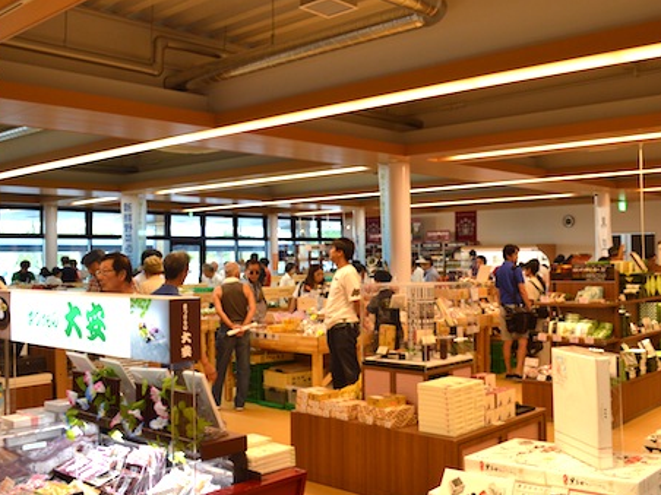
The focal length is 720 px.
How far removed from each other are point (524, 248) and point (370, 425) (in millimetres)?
16005

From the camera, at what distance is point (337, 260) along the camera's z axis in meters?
7.11

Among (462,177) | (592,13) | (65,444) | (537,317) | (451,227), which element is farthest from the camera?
(451,227)

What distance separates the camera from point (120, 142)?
30.9 ft

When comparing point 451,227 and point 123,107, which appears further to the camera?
point 451,227

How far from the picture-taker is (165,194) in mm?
15873

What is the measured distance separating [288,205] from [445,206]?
14.1 feet

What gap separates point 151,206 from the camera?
62.6 feet

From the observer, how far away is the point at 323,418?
226 inches

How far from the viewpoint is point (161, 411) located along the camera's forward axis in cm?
336

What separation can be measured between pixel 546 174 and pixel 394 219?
3342 millimetres

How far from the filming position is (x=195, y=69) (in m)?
7.52

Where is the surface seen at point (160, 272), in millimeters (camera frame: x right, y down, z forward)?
(-1580, 231, 6836)

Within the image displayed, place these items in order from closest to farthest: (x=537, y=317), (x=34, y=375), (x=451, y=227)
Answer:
(x=34, y=375), (x=537, y=317), (x=451, y=227)

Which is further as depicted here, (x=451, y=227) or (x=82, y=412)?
(x=451, y=227)

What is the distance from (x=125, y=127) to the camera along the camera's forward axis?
7.61 m

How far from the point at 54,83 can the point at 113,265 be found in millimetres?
2126

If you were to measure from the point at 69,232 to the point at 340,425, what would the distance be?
14854 mm

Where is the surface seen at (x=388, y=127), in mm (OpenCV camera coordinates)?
(763, -1580, 9445)

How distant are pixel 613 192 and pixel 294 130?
30.7ft

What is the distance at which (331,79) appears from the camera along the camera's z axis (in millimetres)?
6853

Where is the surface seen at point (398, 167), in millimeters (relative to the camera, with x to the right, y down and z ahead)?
(946, -1117, 9947)
